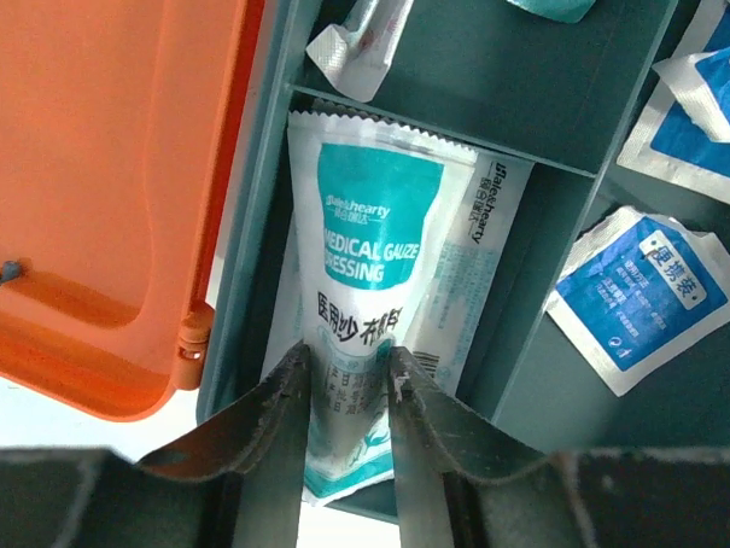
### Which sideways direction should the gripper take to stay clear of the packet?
Left

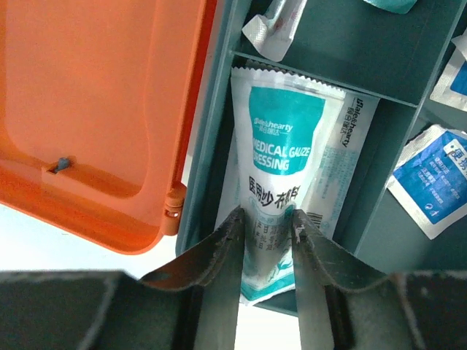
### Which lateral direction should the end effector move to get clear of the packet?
Left

